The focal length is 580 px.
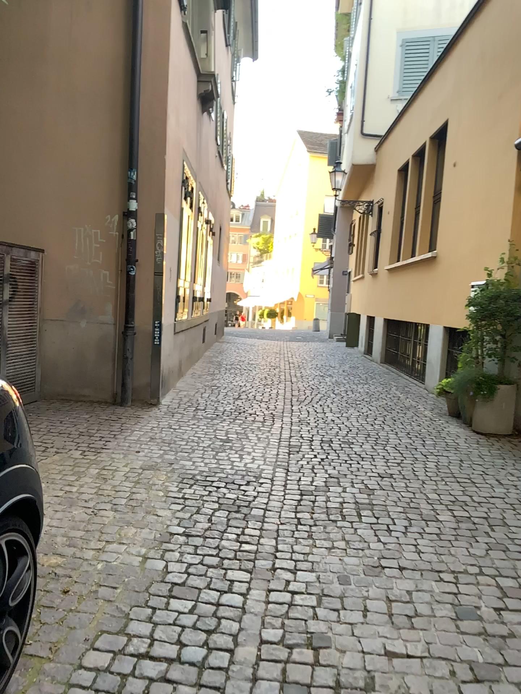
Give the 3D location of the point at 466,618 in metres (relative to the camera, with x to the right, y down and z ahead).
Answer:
(0.85, 1.15, 2.38)

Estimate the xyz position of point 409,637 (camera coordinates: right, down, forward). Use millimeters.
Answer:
(579, 1147, 2223)

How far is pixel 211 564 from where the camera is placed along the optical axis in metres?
2.75

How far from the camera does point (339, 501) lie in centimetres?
370

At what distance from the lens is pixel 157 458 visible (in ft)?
14.6

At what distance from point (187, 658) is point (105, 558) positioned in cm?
82

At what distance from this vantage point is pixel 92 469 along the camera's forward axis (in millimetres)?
3998

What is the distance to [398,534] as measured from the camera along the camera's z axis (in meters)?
3.22

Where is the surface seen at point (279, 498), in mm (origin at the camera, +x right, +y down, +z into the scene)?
(129, 1027, 3717)

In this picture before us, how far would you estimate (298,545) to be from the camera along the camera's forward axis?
119 inches

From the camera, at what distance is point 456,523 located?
11.2ft

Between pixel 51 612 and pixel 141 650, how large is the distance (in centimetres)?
43

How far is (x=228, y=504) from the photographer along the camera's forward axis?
3.56 meters

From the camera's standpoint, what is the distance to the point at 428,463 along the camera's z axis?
463cm

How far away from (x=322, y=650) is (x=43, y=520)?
1.68 metres
